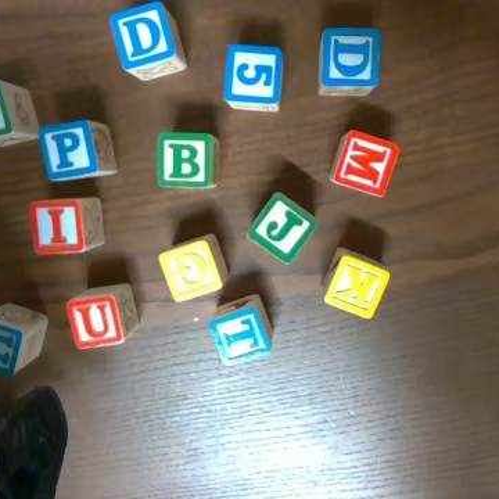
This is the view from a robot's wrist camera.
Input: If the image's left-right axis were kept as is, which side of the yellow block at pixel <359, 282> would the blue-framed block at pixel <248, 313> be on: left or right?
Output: Left
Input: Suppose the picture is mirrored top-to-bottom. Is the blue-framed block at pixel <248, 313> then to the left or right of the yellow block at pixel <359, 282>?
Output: Left
